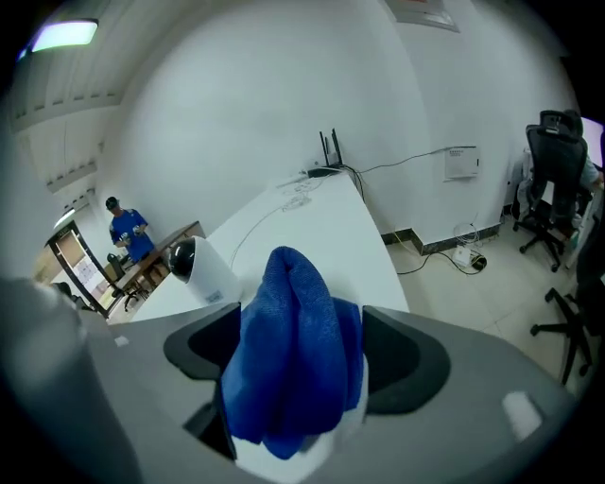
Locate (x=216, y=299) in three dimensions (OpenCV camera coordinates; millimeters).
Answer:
(-118, 86, 173)

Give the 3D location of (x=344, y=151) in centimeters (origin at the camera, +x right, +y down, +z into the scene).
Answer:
(28.5, -55.9, 82.2)

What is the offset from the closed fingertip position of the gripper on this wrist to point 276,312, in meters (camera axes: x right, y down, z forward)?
(-0.013, 0.008, 0.001)

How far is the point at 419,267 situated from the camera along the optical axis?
836 millimetres

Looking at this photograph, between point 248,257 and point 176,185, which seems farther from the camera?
point 176,185

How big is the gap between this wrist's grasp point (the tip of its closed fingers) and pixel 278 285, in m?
0.023

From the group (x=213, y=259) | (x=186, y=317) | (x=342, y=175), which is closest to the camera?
(x=186, y=317)

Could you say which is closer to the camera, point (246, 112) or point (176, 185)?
point (246, 112)

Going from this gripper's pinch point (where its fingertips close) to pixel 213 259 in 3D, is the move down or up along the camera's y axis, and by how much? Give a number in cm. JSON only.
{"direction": "up", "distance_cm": 2.2}

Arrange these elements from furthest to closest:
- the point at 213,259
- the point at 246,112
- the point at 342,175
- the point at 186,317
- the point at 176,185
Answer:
the point at 176,185 → the point at 246,112 → the point at 342,175 → the point at 213,259 → the point at 186,317

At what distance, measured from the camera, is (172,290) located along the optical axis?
279mm

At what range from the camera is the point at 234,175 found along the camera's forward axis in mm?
1015

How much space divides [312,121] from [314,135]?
0.092 meters

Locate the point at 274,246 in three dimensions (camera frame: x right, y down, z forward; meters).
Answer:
(-0.055, 0.018, 0.297)

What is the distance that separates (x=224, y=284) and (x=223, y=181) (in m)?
1.143

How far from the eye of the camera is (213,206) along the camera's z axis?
1189 mm

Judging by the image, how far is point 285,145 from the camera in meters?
0.860

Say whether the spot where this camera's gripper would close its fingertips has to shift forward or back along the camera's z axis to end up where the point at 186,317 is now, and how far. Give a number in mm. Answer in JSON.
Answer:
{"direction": "back", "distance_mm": 58}

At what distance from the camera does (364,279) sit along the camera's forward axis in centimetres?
15.5

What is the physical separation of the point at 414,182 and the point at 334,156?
61.0cm

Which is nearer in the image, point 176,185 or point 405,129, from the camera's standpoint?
point 405,129

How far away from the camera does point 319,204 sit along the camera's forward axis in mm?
405

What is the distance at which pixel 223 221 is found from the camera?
126.9 cm

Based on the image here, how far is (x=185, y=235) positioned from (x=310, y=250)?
5.248ft

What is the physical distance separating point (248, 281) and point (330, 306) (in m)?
0.166

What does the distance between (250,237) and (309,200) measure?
222mm

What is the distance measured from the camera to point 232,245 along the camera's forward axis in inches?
15.08
